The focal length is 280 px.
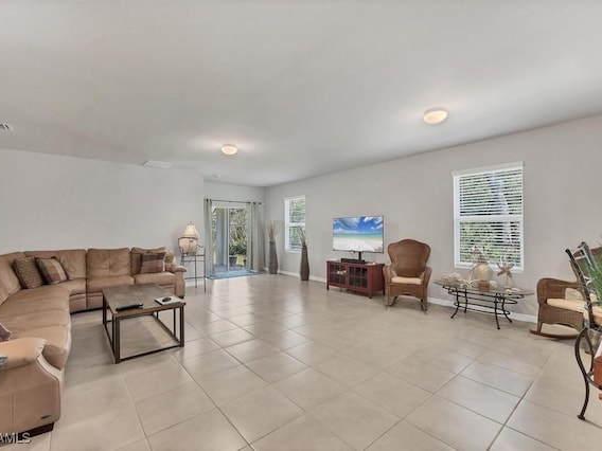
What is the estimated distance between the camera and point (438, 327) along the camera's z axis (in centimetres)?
357

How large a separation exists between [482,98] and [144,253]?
17.9 ft

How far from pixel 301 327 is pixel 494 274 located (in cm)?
282

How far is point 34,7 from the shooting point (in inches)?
63.8

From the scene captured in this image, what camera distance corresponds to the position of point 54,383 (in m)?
1.74

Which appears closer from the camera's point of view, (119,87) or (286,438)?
(286,438)

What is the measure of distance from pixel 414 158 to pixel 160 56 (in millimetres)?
4163

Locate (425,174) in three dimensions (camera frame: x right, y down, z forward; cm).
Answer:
(210, -87, 482)

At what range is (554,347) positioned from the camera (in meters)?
2.95

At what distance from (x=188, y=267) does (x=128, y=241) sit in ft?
4.62

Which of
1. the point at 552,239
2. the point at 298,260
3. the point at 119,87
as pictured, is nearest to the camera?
the point at 119,87

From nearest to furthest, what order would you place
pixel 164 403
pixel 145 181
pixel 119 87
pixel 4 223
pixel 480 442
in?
1. pixel 480 442
2. pixel 164 403
3. pixel 119 87
4. pixel 4 223
5. pixel 145 181

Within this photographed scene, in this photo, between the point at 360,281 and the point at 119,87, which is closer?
the point at 119,87

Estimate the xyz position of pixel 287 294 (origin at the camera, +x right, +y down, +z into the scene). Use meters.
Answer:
(-0.26, 1.31, 5.36)

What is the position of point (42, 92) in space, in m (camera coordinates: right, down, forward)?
(-2.43, -1.25, 2.63)

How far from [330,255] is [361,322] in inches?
114

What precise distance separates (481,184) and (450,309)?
6.38 ft

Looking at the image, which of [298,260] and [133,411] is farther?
[298,260]

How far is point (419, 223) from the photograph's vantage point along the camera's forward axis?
193 inches

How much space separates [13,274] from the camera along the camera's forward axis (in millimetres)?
3683

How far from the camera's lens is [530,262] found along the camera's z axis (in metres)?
3.77

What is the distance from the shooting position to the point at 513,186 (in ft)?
13.0

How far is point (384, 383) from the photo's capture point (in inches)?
88.6
